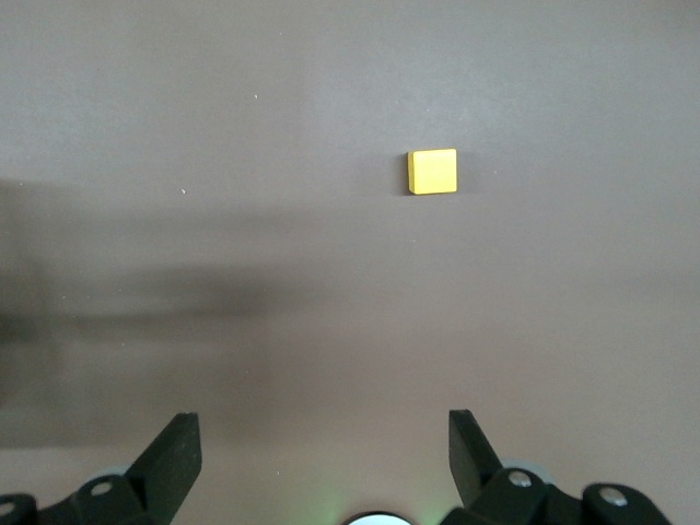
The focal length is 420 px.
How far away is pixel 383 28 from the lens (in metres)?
0.50

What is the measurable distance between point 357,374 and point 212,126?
0.39 meters

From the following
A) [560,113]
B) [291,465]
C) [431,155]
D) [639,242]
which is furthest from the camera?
[291,465]

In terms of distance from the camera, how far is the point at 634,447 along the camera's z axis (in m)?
0.64

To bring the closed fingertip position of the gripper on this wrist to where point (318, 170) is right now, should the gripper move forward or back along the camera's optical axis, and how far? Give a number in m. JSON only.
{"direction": "forward", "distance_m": 0.375}

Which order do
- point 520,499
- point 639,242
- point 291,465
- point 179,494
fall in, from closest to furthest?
point 520,499
point 179,494
point 639,242
point 291,465

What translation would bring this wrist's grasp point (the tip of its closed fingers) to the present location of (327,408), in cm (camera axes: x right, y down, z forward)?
(-2.6, 15.3, 45.8)

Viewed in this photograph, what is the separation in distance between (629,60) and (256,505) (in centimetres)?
81.0

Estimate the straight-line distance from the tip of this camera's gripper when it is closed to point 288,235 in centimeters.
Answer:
41.4

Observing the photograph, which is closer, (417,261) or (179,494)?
(179,494)

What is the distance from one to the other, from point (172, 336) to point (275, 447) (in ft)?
0.75

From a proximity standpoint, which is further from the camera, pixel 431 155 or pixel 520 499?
pixel 431 155

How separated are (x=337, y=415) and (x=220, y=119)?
1.438ft

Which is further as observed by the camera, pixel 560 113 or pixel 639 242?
pixel 639 242

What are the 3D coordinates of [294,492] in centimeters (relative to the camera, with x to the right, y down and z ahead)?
(-9.1, 35.8, 65.9)

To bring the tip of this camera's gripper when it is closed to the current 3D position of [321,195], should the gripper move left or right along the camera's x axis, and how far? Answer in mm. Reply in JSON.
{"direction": "left", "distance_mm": 30}

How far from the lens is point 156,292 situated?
1.897 feet

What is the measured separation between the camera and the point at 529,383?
24.09 inches

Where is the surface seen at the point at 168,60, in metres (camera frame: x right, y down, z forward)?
(-0.222, -0.246, 0.506)

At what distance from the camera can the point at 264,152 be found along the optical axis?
53.3 cm

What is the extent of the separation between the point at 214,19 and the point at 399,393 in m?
0.54

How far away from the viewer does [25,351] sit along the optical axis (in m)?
0.60

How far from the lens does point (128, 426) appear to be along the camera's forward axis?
63.0cm

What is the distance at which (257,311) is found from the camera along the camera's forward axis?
58.5cm

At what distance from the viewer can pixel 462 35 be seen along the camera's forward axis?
19.66 inches

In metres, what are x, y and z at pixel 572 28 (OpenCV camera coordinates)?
(0.261, -0.279, 0.497)

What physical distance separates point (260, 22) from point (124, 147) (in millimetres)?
230
